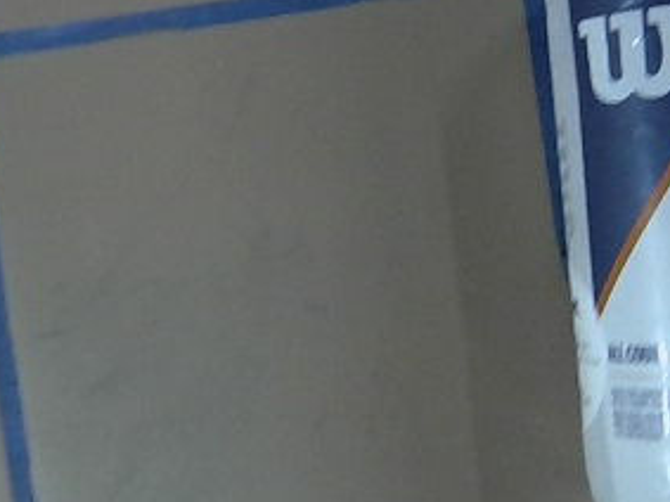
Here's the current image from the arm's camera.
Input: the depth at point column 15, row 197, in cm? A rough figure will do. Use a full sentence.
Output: From where the picture was taken, point column 15, row 197 is about 45 centimeters away.
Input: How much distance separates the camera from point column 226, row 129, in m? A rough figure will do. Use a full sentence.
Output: From the lens, point column 226, row 129 is about 0.46 meters away.
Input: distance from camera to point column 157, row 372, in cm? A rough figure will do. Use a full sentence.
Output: In camera coordinates, point column 157, row 372 has a depth of 46 centimeters.
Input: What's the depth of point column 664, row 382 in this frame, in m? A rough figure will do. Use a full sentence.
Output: From the lens, point column 664, row 382 is about 0.40 meters away.
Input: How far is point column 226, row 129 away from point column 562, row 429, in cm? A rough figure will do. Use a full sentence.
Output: Between point column 226, row 129 and point column 562, row 429, the distance is 19 centimeters.
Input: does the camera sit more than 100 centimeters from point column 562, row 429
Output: no
